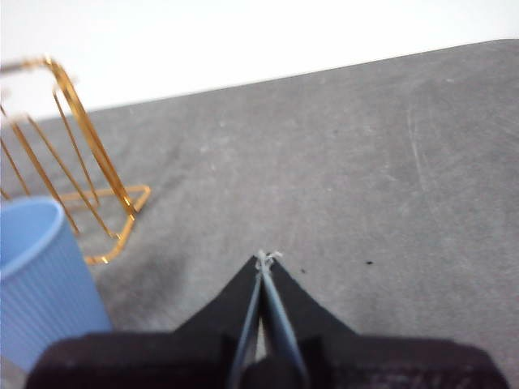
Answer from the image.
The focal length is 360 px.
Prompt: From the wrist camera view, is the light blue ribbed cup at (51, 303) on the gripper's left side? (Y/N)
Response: Y

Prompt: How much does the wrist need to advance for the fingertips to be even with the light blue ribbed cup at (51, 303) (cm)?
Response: 7.6

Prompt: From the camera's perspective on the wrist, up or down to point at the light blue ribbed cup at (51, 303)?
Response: down

